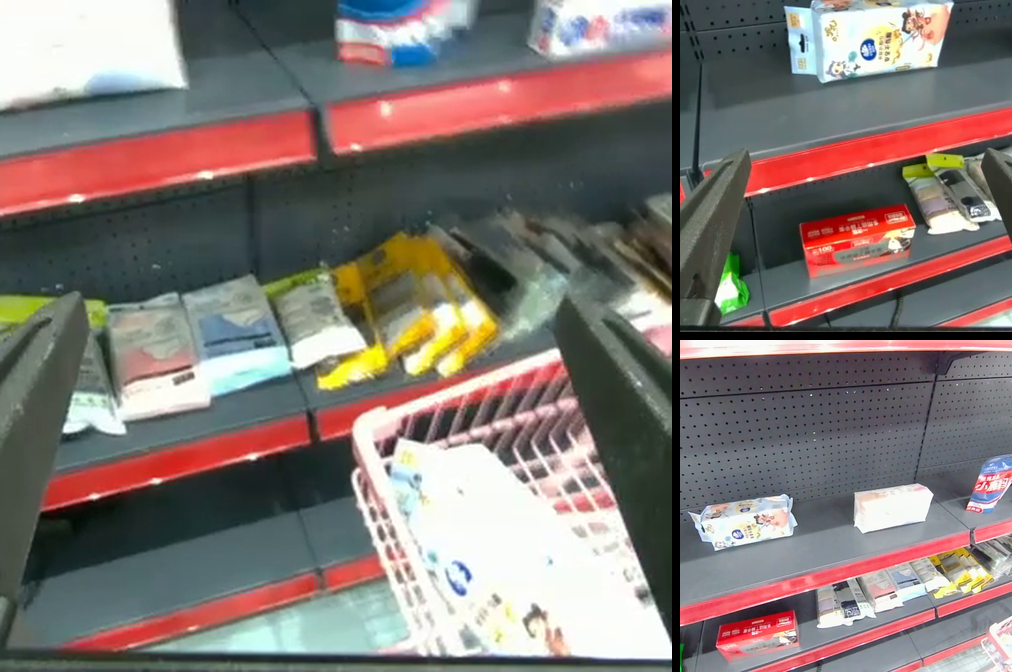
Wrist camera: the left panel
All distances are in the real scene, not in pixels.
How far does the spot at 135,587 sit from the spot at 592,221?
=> around 103.8 centimetres
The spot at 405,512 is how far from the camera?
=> around 50.2 centimetres
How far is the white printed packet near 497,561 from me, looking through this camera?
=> around 47.7 centimetres
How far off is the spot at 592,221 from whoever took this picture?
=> around 115.2 centimetres
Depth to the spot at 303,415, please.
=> around 79.5 centimetres
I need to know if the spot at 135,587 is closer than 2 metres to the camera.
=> yes
